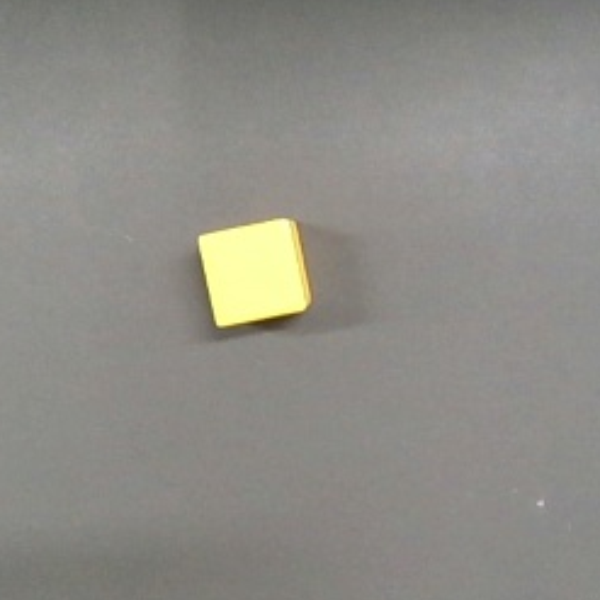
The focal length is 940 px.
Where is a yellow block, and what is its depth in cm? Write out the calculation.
Location: (258, 278)
Edge pixels: (208, 282), (305, 262)
Size in pixels = √((305 − 208)² + (282 − 262)²) = 99 px
Actual size ≈ 5.3 cm
Distance from the camera = focal length × actual size ÷ size in pixels = 940 × 5.3 ÷ 99 = 50.3 cm
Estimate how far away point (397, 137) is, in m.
0.539
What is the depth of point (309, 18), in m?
0.533
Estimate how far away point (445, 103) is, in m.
0.535
